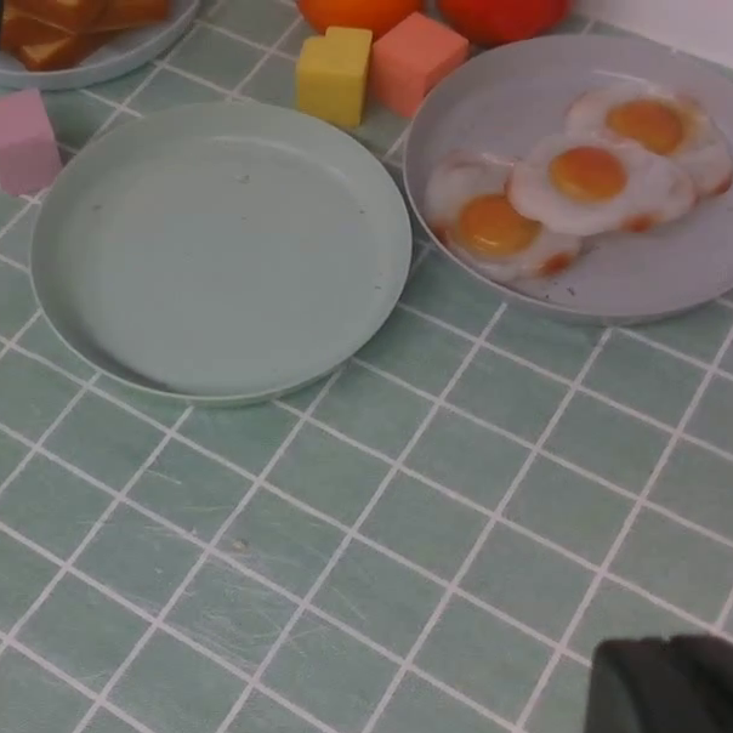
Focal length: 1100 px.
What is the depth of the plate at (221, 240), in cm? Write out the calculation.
True span: about 18.7 cm
Opposite edges: (30, 254), (412, 254)
Apparent span = 412 - 30 = 382 px
Depth = focal length * true span / apparent span = 1100 * 18.7 / 382 = 53.8 cm
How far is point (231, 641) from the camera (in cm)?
45.4
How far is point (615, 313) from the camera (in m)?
0.517
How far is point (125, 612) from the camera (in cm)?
46.3
